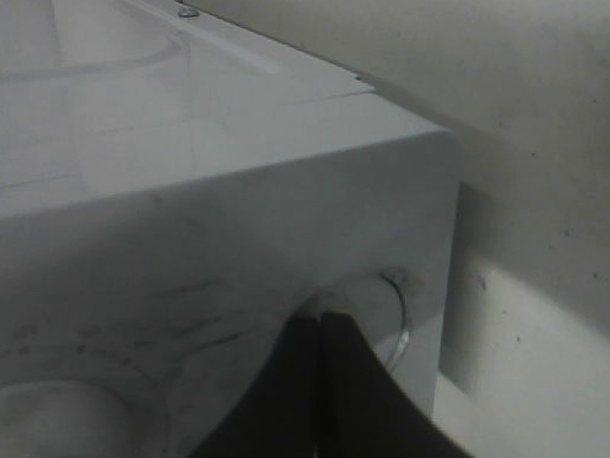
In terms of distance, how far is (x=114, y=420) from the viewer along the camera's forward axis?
0.099 metres

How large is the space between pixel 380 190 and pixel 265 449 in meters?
0.063

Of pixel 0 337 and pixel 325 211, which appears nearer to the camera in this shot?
pixel 0 337

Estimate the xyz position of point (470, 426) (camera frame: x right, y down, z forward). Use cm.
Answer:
(4.8, 5.7, 17.2)

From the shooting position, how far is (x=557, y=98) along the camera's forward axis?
0.123 meters

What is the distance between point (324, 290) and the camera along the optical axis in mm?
123

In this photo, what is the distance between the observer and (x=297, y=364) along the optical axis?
0.095 m

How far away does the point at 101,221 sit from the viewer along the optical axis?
0.315 feet

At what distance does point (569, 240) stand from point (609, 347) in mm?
23

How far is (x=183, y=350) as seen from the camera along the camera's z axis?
4.30 inches

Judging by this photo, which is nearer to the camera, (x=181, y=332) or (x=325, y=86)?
(x=181, y=332)

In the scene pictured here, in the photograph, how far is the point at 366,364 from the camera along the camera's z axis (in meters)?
0.095

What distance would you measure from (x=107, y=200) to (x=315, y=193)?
0.126ft

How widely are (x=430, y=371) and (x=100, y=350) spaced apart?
0.279 feet

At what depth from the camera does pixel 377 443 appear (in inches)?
2.92

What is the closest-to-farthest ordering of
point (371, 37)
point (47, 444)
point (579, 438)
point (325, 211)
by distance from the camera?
point (47, 444) → point (325, 211) → point (579, 438) → point (371, 37)

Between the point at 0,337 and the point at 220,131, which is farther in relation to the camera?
the point at 220,131

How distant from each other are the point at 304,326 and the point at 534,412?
7.4 centimetres

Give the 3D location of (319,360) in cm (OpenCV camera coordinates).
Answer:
(0.2, 2.2, 9.9)

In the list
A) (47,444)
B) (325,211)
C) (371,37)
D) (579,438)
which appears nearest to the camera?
(47,444)

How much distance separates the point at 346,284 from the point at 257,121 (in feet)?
0.133

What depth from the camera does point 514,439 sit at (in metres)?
0.157

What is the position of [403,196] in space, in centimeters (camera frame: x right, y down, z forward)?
(2.1, -0.7, 12.5)
